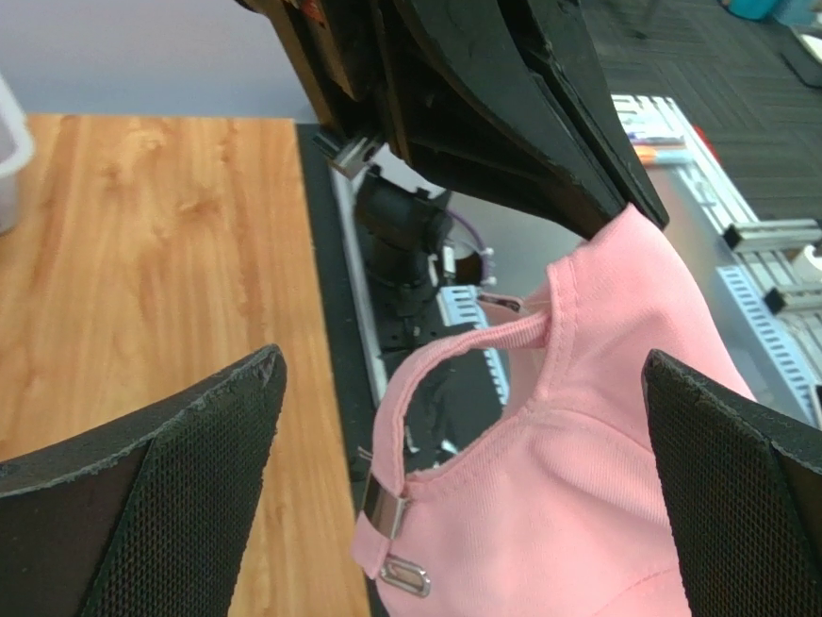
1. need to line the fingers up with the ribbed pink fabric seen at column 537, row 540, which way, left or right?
right
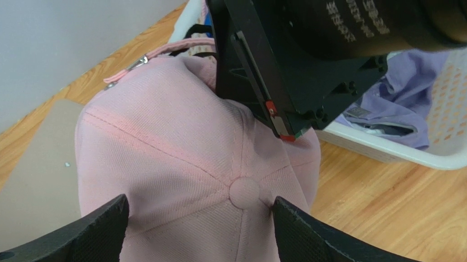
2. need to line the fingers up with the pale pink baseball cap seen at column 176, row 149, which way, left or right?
left
